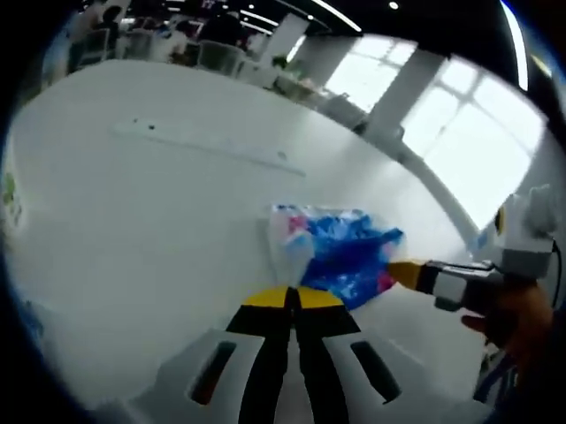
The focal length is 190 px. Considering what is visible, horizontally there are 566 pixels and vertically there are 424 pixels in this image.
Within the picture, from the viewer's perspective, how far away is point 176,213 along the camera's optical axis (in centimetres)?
12.7

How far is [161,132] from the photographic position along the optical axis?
0.588ft

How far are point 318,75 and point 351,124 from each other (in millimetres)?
2627

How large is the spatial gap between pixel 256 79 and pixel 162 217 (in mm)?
2856

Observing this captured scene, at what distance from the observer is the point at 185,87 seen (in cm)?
32.0

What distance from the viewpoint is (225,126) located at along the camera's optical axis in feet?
0.870

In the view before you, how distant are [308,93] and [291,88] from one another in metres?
0.308

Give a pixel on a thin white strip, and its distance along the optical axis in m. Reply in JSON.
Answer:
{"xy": [209, 148], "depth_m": 0.204}

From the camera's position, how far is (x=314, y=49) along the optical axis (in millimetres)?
3804

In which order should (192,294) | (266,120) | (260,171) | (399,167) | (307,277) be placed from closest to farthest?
1. (192,294)
2. (307,277)
3. (260,171)
4. (266,120)
5. (399,167)

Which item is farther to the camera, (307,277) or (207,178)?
(207,178)

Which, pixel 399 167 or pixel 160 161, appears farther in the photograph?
pixel 399 167

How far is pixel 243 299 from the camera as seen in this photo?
111 mm

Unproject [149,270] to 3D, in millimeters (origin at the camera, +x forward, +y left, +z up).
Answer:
(88, 89, -40)

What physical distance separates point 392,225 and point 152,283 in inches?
14.15

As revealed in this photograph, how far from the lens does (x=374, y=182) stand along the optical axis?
0.448 meters

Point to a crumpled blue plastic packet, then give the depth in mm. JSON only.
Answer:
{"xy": [343, 252], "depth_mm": 137}

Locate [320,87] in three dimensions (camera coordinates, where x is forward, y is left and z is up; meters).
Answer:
(2.766, -0.522, 2.095)

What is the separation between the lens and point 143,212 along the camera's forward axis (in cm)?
11.1

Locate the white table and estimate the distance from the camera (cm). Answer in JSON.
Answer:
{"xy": [142, 230], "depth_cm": 10.2}
